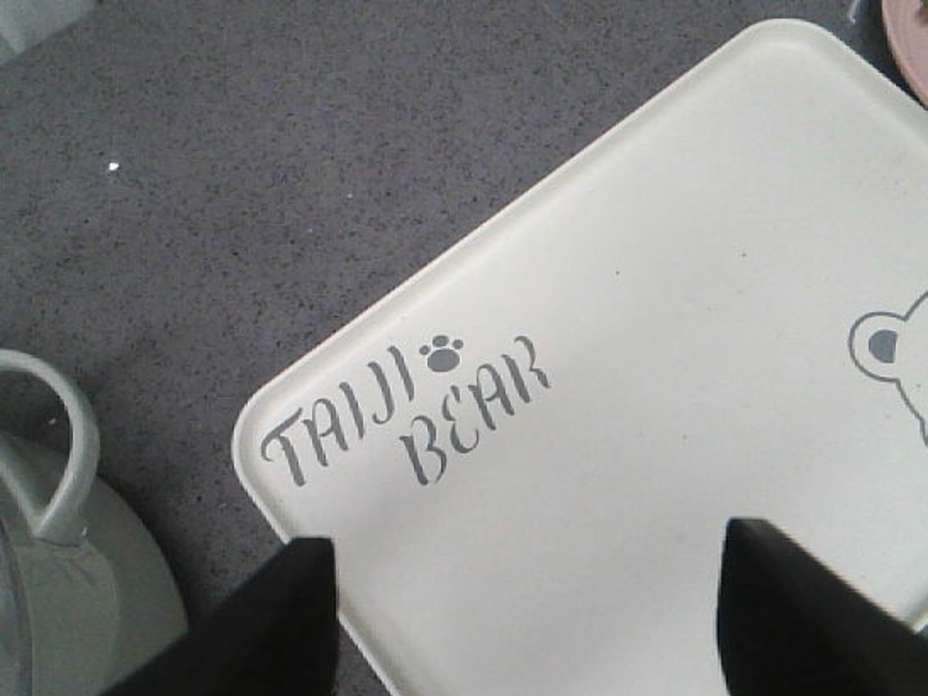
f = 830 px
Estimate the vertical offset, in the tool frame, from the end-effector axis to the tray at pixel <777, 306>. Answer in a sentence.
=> Move the gripper 49 millimetres down.
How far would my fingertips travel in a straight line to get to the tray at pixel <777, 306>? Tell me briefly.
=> roughly 318 millimetres
